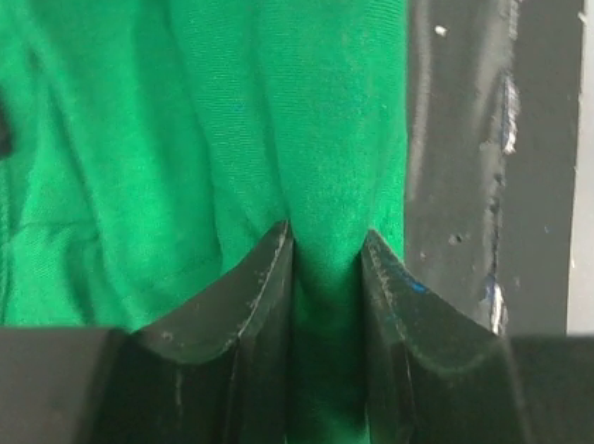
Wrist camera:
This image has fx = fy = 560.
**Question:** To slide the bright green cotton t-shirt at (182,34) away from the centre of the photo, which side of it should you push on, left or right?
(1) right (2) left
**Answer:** (1)

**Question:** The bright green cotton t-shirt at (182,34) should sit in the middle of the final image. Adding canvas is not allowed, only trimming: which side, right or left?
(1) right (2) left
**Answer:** (1)

